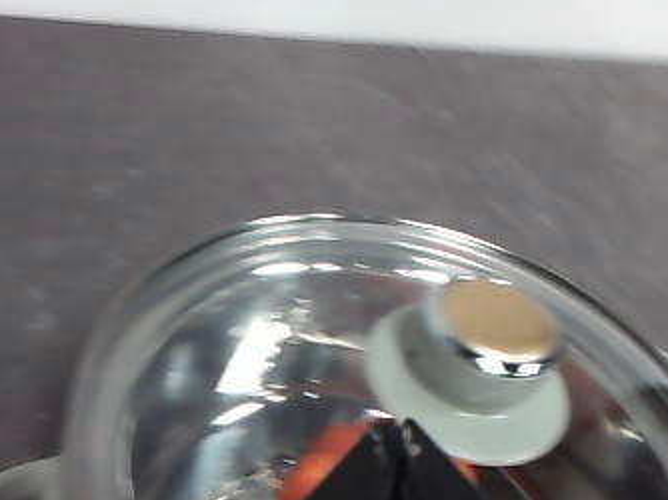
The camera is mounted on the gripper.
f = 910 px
> Which side of the fingers is the lid at (401,389) on, and how far over?
Right 0.2 cm.
> What is the remaining forward travel for the fingers to reach the lid at (401,389)?
13.5 cm.
